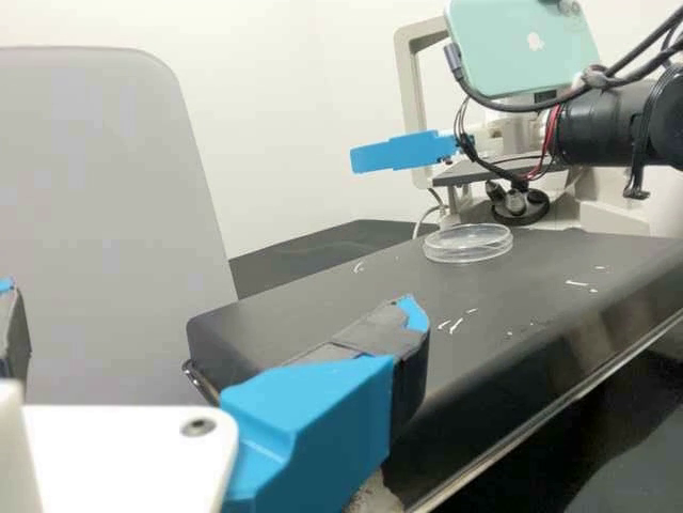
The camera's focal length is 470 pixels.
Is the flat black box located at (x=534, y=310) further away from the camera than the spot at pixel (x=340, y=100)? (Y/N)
N
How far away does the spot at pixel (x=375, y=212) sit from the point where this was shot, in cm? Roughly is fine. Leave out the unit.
139
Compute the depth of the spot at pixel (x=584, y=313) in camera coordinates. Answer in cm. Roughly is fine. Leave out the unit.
32
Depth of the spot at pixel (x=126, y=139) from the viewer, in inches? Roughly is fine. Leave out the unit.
17
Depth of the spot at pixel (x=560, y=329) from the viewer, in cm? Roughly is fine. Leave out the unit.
30
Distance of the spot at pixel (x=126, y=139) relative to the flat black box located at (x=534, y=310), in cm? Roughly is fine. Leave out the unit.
37
